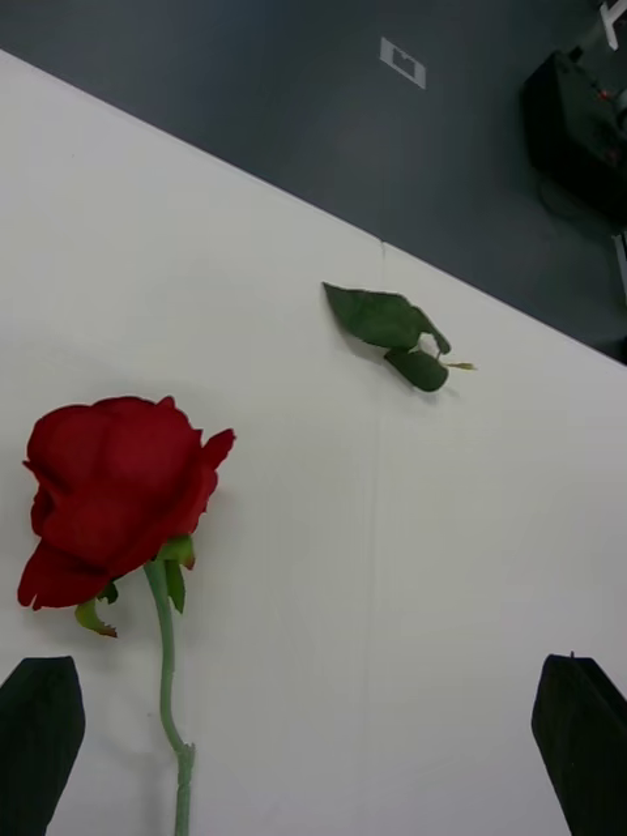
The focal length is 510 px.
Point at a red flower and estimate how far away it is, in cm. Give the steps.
Position in the image: (116, 495)
Edge pixels: (123, 575), (131, 398)
Apparent size = √((131 - 123)² + (575 - 398)²) = 177 px
Physical size ≈ 6.7 cm
Depth = focal length · physical size / apparent size = 510 · 6.7 / 177 = 19.3 cm
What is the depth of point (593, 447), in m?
0.444
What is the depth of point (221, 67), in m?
1.445
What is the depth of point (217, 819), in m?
0.216
